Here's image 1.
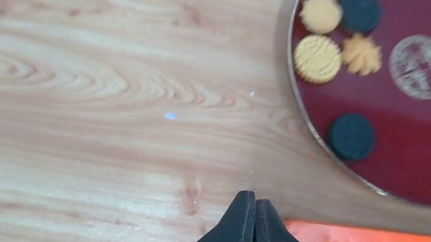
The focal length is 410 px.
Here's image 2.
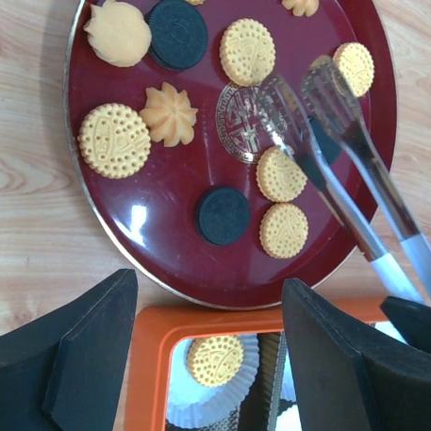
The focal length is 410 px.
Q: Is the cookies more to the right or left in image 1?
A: right
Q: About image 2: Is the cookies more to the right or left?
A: left
